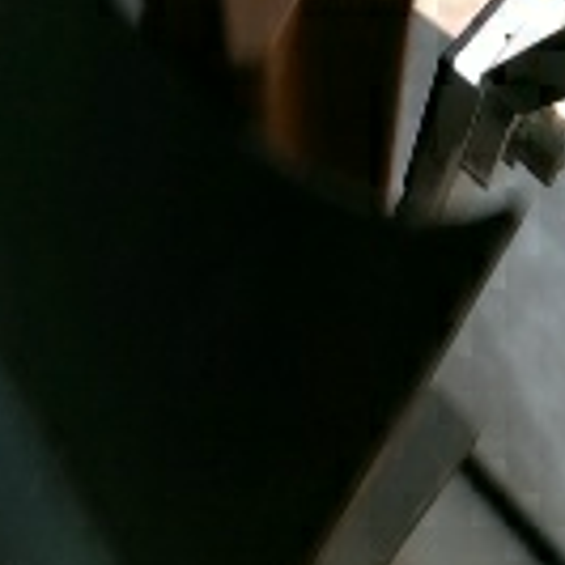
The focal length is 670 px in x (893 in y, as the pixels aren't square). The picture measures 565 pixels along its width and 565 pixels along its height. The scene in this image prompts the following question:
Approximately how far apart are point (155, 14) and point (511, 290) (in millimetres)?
278

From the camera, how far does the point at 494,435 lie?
0.32 metres

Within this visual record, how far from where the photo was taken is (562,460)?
31.7 cm

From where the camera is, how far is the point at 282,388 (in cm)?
10.7

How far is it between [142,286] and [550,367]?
269 millimetres

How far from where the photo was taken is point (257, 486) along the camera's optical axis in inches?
4.25

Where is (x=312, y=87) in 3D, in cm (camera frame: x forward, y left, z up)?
(12.8, -0.6, 2.8)

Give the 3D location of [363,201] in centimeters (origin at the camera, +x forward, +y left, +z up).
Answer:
(10.3, -1.2, 0.9)

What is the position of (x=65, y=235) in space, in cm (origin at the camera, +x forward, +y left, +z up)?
(12.9, 4.3, 0.7)

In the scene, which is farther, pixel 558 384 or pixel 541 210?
pixel 541 210

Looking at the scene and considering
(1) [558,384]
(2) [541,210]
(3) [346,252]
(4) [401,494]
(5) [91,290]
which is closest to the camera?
(3) [346,252]

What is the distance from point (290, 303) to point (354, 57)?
40 mm

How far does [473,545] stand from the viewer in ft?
0.84

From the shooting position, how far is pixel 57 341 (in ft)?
0.42

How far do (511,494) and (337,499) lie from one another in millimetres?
228

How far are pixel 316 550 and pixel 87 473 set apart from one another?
45 mm

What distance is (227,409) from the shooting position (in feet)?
0.36

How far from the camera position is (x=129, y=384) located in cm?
12.0

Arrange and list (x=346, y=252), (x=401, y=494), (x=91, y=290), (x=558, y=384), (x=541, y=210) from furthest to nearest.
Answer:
(x=541, y=210), (x=558, y=384), (x=401, y=494), (x=91, y=290), (x=346, y=252)

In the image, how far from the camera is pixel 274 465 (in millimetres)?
107

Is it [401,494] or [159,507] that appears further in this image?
[401,494]
